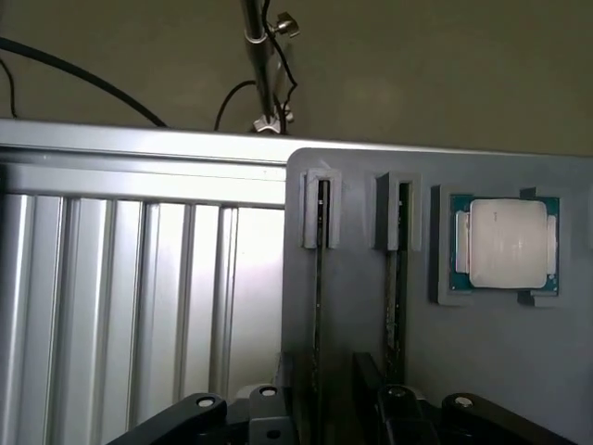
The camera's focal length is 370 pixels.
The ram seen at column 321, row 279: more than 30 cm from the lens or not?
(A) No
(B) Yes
A
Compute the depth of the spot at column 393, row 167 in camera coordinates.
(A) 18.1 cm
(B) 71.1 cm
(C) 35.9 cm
A
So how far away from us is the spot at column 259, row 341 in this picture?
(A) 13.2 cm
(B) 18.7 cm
B
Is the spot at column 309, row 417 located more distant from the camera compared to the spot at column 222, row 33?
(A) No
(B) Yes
A
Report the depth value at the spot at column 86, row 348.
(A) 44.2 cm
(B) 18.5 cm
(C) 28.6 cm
B
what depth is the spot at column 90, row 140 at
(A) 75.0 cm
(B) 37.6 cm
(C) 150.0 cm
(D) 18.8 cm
D
